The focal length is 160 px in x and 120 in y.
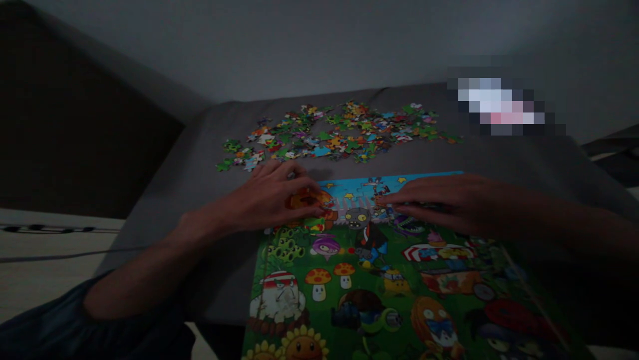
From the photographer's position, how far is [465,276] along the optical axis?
0.17 m

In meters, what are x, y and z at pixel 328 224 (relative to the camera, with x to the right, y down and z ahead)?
(0.006, 0.079, 0.218)

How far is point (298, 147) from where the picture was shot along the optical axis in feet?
0.98

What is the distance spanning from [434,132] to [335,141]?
173 millimetres

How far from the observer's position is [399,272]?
0.583 ft

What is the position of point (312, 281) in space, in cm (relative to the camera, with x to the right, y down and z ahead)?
(-1.4, 15.3, 18.3)

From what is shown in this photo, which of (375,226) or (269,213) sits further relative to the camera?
(375,226)

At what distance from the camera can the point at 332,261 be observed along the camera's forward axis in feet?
0.63

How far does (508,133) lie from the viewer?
26.4 centimetres

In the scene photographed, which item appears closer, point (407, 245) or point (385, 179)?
point (407, 245)

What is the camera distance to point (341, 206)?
230 millimetres

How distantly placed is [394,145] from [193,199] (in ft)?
1.10

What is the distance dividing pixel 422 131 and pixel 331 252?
294 mm

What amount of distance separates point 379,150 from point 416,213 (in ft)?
0.52

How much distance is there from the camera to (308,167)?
0.911 ft

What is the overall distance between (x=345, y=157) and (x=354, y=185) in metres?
0.07

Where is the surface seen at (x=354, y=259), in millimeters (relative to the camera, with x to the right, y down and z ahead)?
(36, 125, 190)

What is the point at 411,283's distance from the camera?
0.17 m

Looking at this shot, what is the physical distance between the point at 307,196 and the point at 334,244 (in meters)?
0.10

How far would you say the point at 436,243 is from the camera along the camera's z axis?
19.0cm
